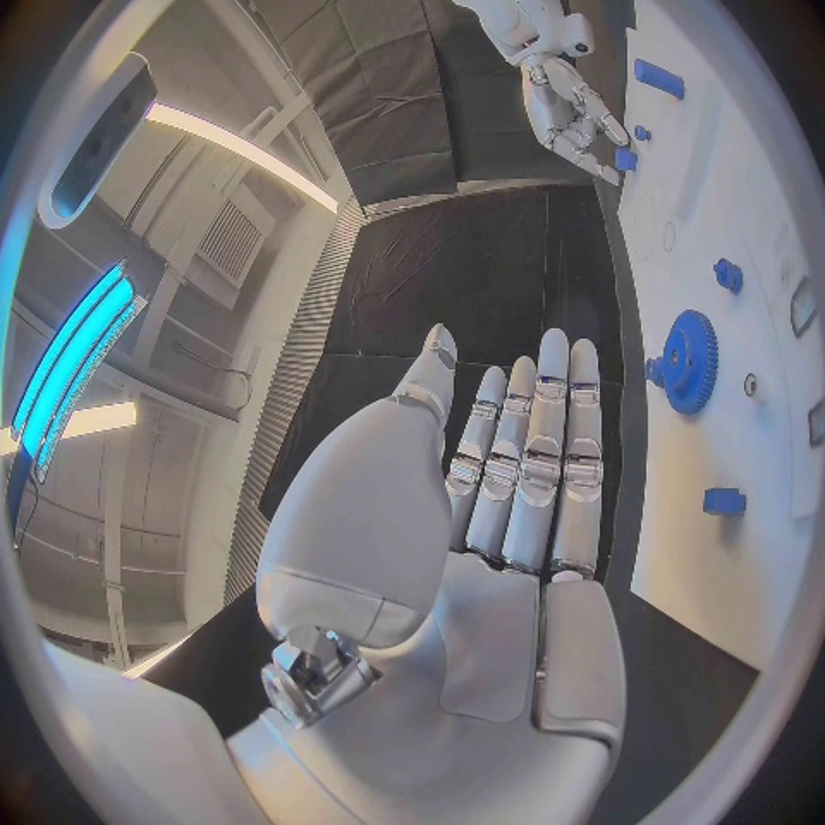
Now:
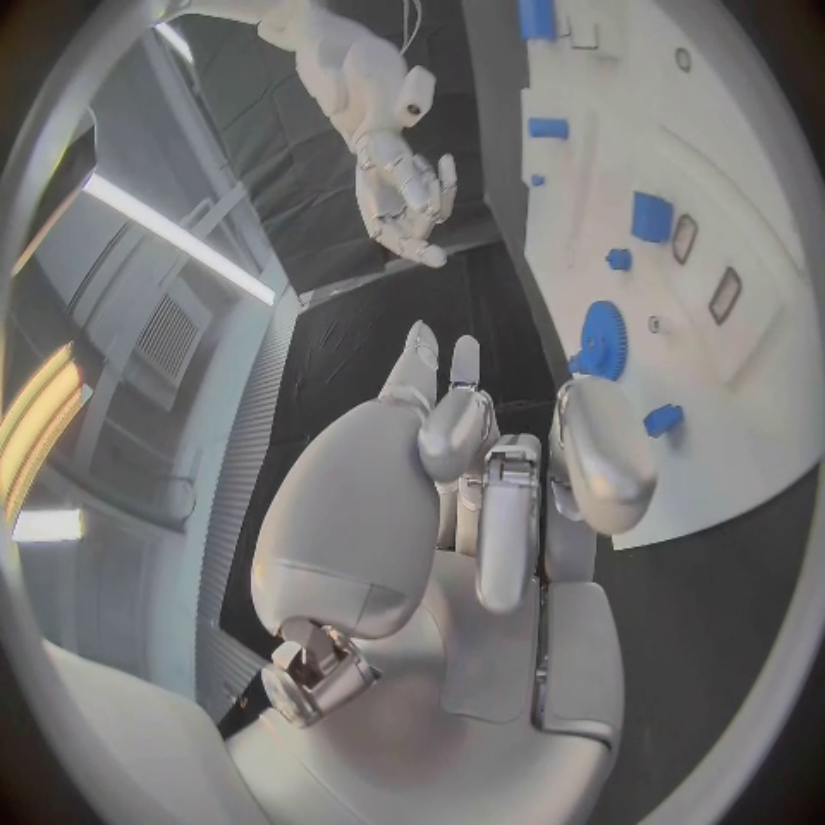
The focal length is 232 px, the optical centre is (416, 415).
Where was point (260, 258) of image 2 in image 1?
[325, 166]
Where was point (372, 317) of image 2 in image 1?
[439, 239]
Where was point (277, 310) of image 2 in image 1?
[341, 219]
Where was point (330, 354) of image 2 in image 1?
[392, 271]
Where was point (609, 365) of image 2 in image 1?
[690, 394]
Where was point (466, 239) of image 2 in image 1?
[551, 174]
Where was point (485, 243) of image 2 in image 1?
[573, 184]
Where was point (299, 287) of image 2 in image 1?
[363, 199]
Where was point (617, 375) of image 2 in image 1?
[696, 410]
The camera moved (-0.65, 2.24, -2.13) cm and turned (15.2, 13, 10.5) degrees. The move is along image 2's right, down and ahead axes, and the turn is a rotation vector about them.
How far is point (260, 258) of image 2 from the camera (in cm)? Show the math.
Same point in image 1: (325, 166)
Lens distortion: too large to triangulate
Estimated depth ≈ 207.0 cm
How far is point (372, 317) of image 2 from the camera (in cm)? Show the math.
Same point in image 1: (439, 239)
Lens distortion: too large to triangulate
Estimated depth ≈ 111.7 cm
